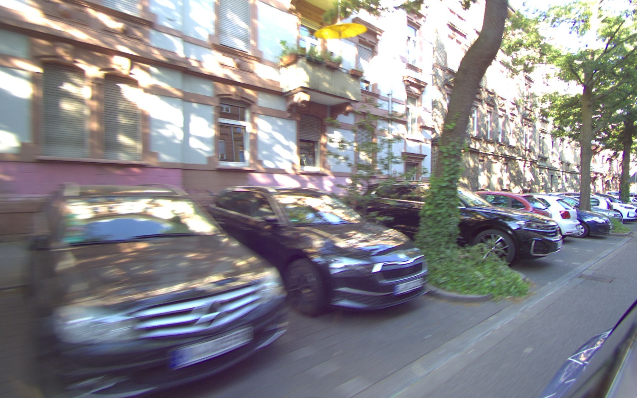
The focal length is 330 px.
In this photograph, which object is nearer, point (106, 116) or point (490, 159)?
point (106, 116)

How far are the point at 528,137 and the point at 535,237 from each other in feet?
91.3

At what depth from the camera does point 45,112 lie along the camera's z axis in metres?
7.73

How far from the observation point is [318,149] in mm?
13556

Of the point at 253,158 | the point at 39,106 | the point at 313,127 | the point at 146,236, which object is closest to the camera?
the point at 146,236

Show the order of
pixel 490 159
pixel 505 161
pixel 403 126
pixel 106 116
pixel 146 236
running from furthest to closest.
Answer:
pixel 505 161, pixel 490 159, pixel 403 126, pixel 106 116, pixel 146 236

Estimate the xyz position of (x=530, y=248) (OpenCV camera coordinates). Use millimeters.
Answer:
(4079, 974, 6229)

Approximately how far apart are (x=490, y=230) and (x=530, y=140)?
28.5m

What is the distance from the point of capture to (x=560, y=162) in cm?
3619

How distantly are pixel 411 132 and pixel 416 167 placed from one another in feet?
37.7

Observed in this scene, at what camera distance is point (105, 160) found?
8258 millimetres

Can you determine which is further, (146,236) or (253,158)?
(253,158)

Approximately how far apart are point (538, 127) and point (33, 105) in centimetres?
3619

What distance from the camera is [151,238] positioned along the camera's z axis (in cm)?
304

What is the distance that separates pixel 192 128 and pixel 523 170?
28.3m

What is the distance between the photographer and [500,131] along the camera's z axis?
85.8 ft

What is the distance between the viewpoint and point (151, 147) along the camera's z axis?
909cm

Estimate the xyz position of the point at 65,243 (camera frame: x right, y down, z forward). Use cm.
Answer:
(-212, 40, 280)

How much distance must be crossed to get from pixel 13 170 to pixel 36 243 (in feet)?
20.5

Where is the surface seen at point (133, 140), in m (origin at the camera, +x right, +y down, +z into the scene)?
(-4.91, -1.44, 8.95)

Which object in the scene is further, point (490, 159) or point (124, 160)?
point (490, 159)

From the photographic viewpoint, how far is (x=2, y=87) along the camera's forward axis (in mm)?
7114

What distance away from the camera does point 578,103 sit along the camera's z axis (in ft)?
52.8
